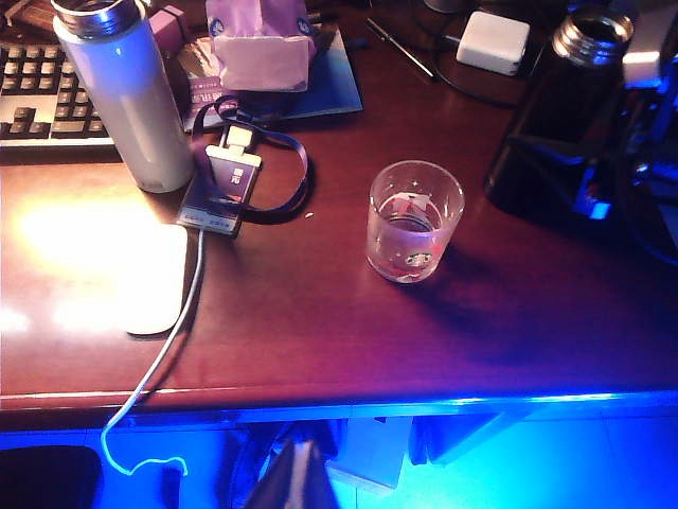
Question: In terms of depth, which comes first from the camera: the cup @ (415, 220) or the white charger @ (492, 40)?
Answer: The cup

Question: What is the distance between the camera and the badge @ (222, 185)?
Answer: 0.506 m

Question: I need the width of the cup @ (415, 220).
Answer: 0.075 m

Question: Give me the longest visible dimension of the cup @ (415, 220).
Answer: 0.113 m

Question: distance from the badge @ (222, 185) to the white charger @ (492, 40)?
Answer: 0.382 m

